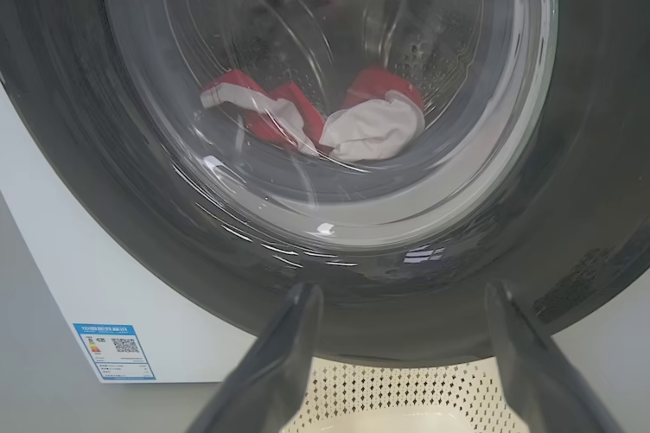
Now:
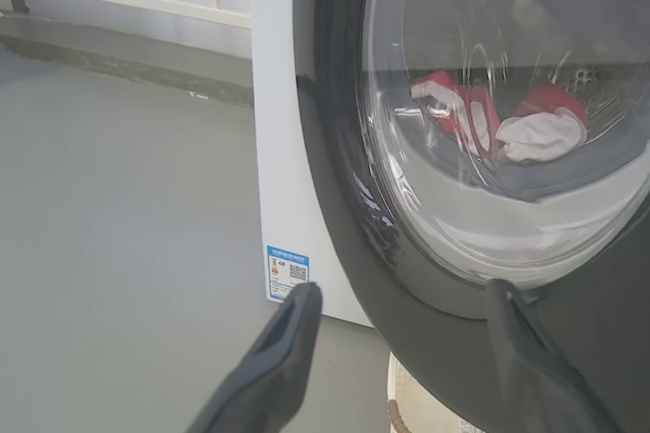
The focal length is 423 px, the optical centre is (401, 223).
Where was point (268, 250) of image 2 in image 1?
[77, 328]
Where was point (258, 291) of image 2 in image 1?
[85, 376]
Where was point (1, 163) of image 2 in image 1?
out of view
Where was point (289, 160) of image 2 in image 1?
[58, 217]
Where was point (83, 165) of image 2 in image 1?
out of view
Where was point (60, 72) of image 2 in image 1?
out of view
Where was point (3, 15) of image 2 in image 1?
out of view
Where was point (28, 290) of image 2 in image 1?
out of view
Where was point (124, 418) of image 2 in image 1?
out of view
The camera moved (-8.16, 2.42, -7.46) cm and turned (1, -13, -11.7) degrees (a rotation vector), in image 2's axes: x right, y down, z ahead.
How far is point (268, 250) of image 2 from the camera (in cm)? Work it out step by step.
Same point in image 1: (77, 328)
Lens distortion: too large to triangulate
Depth by eye: about 63.5 cm
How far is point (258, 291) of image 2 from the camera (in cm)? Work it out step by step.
Same point in image 1: (85, 376)
Lens distortion: too large to triangulate
Depth by eye: about 71.8 cm
